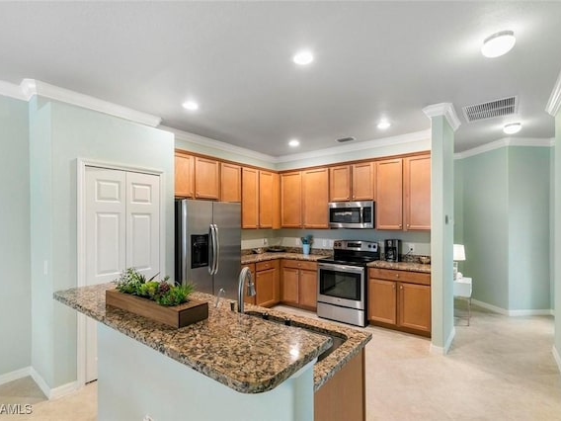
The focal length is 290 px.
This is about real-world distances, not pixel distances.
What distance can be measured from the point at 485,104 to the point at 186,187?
144 inches

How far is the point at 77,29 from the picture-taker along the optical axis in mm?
1922

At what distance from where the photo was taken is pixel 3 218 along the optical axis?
267cm

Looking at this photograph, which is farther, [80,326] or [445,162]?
[445,162]

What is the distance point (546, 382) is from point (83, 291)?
3990 mm

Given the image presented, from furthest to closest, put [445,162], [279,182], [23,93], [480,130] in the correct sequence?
1. [279,182]
2. [480,130]
3. [445,162]
4. [23,93]

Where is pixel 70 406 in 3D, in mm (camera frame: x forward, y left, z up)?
(2382, 1702, -1588)

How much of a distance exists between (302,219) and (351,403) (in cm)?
389

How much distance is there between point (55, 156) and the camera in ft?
8.32

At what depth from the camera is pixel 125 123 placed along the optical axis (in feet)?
9.80

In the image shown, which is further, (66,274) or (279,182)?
(279,182)

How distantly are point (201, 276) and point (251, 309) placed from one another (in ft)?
5.95

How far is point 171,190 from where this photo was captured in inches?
135

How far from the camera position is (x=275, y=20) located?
5.99 feet

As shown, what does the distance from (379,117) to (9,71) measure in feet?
11.9

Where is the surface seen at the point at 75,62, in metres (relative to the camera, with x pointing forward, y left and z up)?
(2.32, 1.62, 1.16)

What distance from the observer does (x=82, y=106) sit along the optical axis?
2928mm

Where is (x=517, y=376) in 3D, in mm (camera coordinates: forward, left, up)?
(2870, -2293, -1605)

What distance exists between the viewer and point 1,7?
1728 millimetres

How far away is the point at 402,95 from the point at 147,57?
7.64 feet

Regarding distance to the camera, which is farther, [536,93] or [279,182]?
[279,182]

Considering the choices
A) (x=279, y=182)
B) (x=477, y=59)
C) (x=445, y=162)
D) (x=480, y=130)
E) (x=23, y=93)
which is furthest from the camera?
(x=279, y=182)

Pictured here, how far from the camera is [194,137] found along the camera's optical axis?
4280mm
